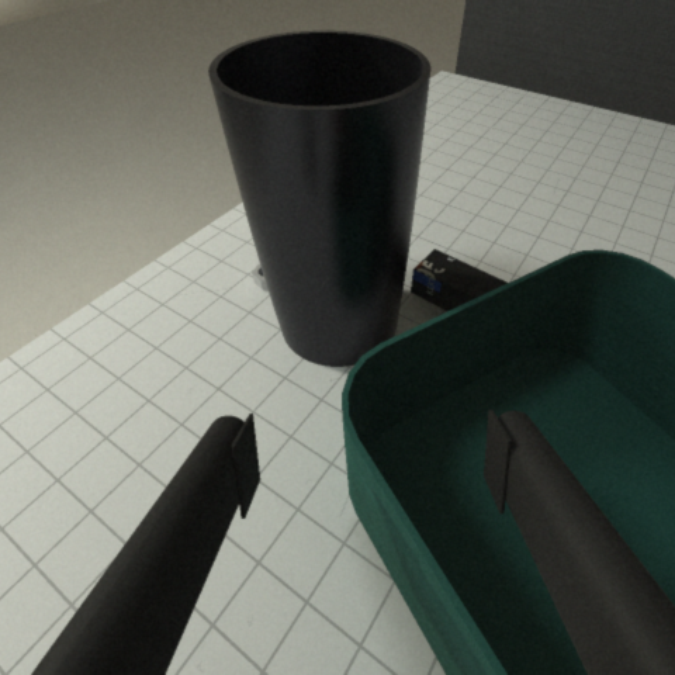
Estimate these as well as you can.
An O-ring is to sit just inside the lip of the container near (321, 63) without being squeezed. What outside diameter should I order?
6.9 centimeters
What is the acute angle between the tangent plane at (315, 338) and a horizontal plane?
87 degrees
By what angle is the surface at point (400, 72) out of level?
90 degrees
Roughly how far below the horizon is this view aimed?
51 degrees
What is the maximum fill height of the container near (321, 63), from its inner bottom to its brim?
12.9 centimeters
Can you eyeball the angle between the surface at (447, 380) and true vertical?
0 degrees
